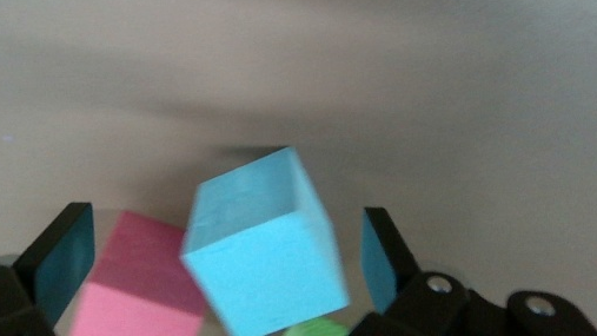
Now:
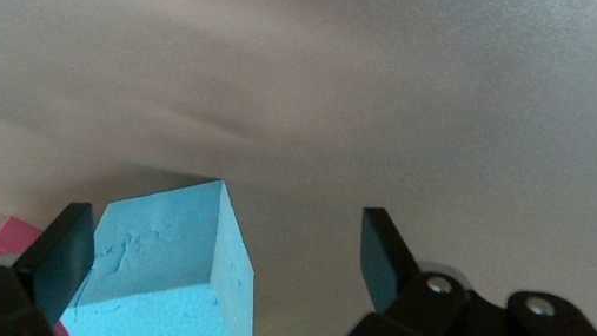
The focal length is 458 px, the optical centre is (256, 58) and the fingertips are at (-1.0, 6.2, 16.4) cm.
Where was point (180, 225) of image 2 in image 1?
[265, 182]
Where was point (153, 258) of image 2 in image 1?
[247, 208]
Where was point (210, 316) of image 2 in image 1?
[305, 237]
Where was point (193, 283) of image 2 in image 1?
[285, 213]
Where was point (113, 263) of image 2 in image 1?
[216, 218]
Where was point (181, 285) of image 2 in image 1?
[276, 217]
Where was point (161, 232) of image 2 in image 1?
[251, 191]
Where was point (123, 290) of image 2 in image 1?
[229, 232]
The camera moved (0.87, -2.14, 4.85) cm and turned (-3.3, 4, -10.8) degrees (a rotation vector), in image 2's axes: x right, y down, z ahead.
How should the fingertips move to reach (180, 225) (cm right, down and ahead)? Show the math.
Same point in image 1: (265, 182)
Lens distortion: small
Without the rotation = (265, 182) rotated by (3.3, -4, 10.8) degrees = (213, 151)
Disparity in y = 151 - 225 = -74 px
Pixels from centre = 151 - 58 = 93 px
Depth = (focal length * move down - pixels from centre * move ahead) / disparity = (458 * (-2.14) - 93 * 4.85) / (-74) = (-980.12 - 451.05) / (-74) = -1431.17 / (-74) = 19.3 cm
Right of the camera = (x - centre x) * depth / focal length = (180 - 256) * 19.3 / 458 = -3.2 cm
Down from the camera = (y - centre y) * depth / focal length = (225 - 58) * 19.3 / 458 = 7.0 cm
Offset = (right, down, depth) - fingertips = (-3.2, 7.0, 19.3) - (-1.0, 6.2, 16.4) = (-2.2, 0.8, 2.9) cm
Would closing now pinch that exact spot? no
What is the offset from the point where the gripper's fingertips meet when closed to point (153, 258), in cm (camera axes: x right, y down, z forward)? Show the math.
Same point in image 1: (247, 208)
Lens distortion: small
Without the rotation = (247, 208) rotated by (3.3, -4, 10.8) degrees = (190, 173)
Disparity in y = 173 - 258 = -85 px
Pixels from centre = 173 - 58 = 115 px
Depth = (focal length * move down - pixels from centre * move ahead) / disparity = (458 * (-2.14) - 115 * 4.85) / (-85) = (-980.12 - 557.75) / (-85) = -1537.87 / (-85) = 18.1 cm
Right of the camera = (x - centre x) * depth / focal length = (153 - 256) * 18.1 / 458 = -4.1 cm
Down from the camera = (y - centre y) * depth / focal length = (258 - 58) * 18.1 / 458 = 7.9 cm
Offset = (right, down, depth) - fingertips = (-4.1, 7.9, 18.1) - (-1.0, 6.2, 16.4) = (-3.1, 1.7, 1.7) cm
Would closing now pinch that exact spot? no
